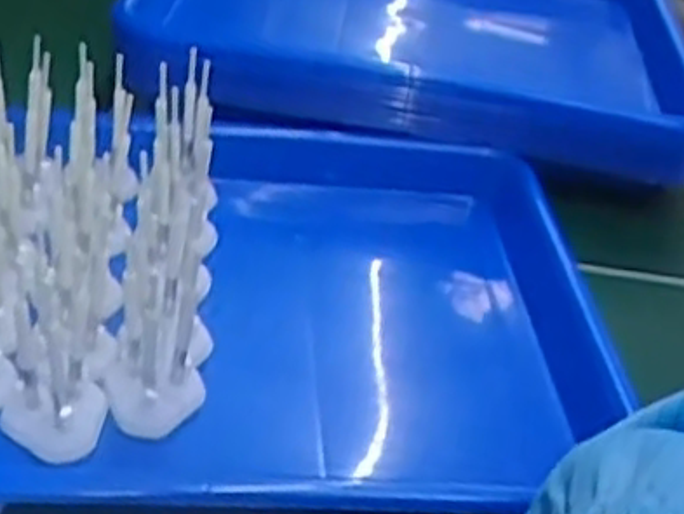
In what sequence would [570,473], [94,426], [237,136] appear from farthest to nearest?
[237,136], [94,426], [570,473]

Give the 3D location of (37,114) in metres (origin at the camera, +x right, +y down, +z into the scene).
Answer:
(-0.135, -0.063, 0.457)

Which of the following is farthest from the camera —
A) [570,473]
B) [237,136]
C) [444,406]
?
[237,136]

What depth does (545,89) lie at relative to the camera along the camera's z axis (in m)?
0.698

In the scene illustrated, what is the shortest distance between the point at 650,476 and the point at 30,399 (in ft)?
0.712

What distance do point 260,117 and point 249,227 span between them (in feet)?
0.216

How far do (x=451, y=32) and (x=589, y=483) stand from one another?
452mm

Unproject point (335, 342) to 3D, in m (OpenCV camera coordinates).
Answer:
(-0.003, 0.038, 0.471)

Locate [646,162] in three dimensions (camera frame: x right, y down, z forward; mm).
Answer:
(164, -51, 564)

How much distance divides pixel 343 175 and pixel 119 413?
0.664 feet

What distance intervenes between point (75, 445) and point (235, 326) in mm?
97

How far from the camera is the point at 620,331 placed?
22.23 inches

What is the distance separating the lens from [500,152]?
554mm

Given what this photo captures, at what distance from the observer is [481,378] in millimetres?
456

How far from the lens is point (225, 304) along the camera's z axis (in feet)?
1.507

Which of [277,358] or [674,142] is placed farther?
[674,142]

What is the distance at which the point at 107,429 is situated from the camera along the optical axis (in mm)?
388

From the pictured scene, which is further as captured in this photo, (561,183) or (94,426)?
(561,183)

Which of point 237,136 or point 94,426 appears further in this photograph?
point 237,136

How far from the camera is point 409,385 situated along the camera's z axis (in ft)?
1.464

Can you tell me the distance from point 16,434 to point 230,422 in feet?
0.259

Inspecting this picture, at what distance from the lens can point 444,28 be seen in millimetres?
703

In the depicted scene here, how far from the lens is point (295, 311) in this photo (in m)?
0.480
